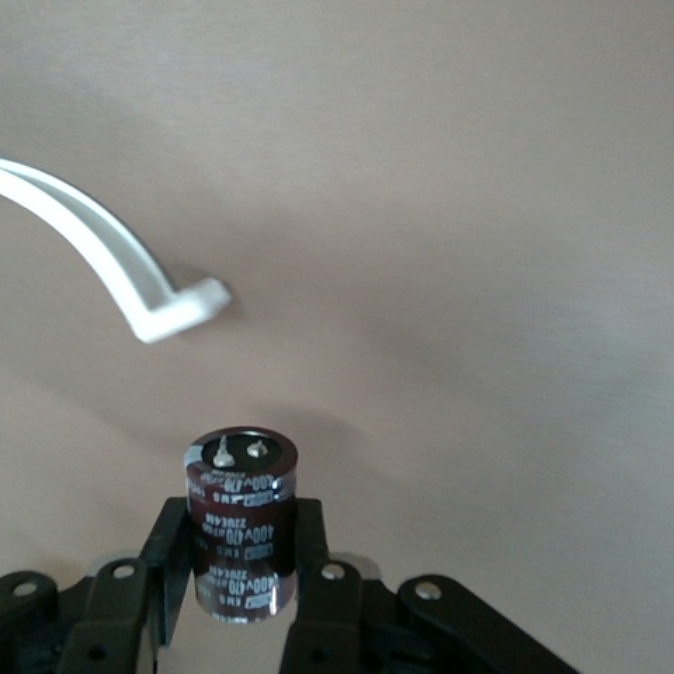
[request] If the image were rotated 90 degrees counterclockwise, would the electrolytic capacitor be below or above the white curved plastic strip?
[a] below
[b] above
[reply] b
[request] If the electrolytic capacitor slides right in the image, does the sideways gap between it and the white curved plastic strip get smaller?
[a] no
[b] yes
[reply] a
[request] If the items were listed from top to bottom as they appear in the image, would the white curved plastic strip come after the electrolytic capacitor?
[a] yes
[b] no
[reply] b
[request] Would the white curved plastic strip have a smaller row number than the electrolytic capacitor in an image array where row 0 is the top?
[a] no
[b] yes
[reply] b
